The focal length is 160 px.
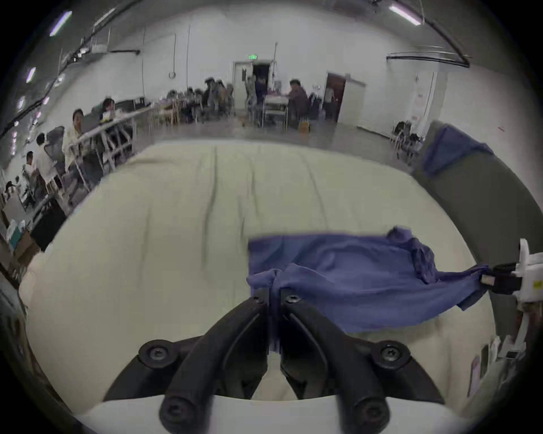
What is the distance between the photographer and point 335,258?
333 millimetres

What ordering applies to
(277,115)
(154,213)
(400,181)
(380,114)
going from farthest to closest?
1. (380,114)
2. (277,115)
3. (400,181)
4. (154,213)

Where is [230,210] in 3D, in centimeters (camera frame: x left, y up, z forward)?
(11.3, 1.8, 43.5)

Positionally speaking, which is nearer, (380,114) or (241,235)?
(241,235)

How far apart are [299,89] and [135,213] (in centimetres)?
398.4

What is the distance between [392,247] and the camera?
33.7 centimetres

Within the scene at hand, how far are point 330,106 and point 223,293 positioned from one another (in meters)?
7.175

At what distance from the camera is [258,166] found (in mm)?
645

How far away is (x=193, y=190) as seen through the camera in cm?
49.0

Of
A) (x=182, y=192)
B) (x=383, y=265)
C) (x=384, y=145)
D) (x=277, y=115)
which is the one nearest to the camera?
(x=383, y=265)

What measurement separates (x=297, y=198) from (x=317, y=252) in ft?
0.728

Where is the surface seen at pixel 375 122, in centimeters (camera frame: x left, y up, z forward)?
(-453.2, 415.0, 530.4)

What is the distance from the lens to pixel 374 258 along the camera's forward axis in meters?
0.332

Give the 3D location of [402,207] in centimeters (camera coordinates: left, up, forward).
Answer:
(-56.6, 4.5, 55.2)

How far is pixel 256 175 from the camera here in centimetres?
59.1

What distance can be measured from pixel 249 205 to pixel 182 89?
25.180ft

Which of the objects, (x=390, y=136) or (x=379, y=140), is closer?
(x=379, y=140)

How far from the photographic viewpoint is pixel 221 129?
3.004m

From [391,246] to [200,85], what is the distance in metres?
7.589

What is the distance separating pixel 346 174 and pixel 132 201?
898 millimetres

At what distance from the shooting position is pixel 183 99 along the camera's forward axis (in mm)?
3285

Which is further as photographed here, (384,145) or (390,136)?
(390,136)

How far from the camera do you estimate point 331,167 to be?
0.728 meters
